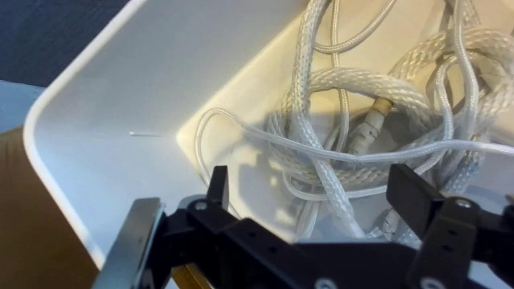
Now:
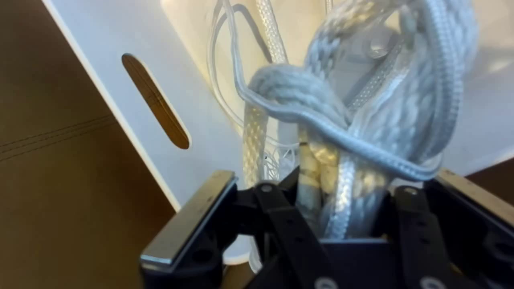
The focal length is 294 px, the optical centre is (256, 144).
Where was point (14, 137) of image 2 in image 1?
out of view
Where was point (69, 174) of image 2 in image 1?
out of view
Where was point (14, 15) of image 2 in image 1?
[14, 206]
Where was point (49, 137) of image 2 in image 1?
out of view
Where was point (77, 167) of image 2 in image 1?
out of view
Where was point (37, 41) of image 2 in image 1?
[41, 233]
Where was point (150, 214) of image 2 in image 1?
out of view
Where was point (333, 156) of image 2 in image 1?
out of view
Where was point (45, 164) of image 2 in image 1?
out of view
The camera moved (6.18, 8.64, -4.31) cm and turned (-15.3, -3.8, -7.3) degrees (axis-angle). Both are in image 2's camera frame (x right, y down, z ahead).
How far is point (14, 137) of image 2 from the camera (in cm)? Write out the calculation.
Match in image 1: out of view, so can't triangulate
Estimated depth: about 24.1 cm
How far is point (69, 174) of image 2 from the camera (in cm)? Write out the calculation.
Match in image 1: out of view, so can't triangulate
Estimated depth: about 25.6 cm
